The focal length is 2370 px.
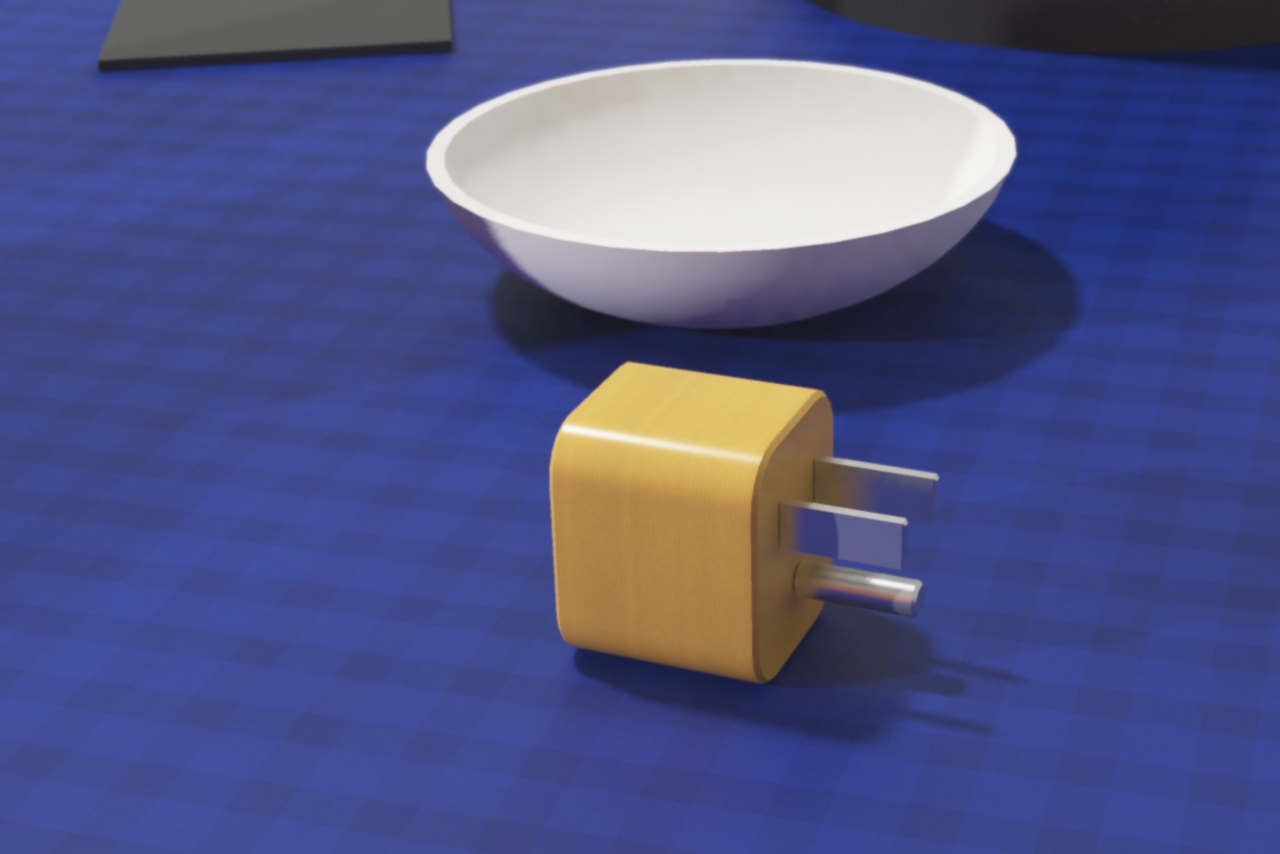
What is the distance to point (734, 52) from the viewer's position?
1.804 ft

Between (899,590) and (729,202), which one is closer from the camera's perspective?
(899,590)

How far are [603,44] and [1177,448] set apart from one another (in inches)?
9.48

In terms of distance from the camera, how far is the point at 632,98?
17.88 inches

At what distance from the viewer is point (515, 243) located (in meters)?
0.382

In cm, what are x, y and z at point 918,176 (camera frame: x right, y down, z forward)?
(5.1, -4.6, 43.2)

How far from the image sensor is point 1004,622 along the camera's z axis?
0.311m

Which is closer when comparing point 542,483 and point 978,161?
point 542,483

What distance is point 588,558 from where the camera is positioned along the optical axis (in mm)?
296

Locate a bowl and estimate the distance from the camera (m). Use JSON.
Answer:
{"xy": [721, 186], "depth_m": 0.450}

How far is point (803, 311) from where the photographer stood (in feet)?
1.267

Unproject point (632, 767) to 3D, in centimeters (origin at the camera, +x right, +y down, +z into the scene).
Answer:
(-0.1, 4.1, 28.3)

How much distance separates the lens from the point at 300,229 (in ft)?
1.485

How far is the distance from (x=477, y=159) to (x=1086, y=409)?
0.406 feet

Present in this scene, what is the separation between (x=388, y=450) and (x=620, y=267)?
47mm

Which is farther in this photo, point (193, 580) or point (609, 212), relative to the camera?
point (609, 212)

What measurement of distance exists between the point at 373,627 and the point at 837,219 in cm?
15.5

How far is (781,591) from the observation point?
0.297 meters
